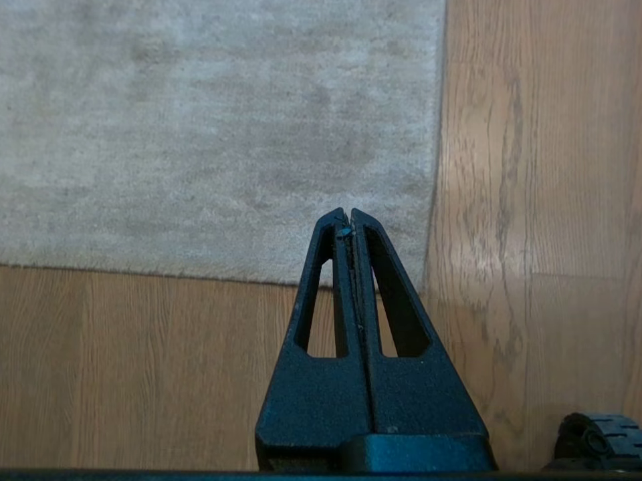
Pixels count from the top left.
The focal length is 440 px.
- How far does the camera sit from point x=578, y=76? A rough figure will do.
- about 63 cm
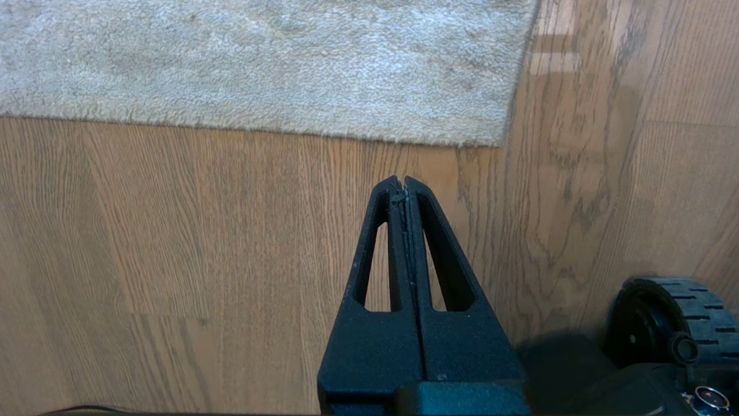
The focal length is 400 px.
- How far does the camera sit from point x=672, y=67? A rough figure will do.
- about 41 cm
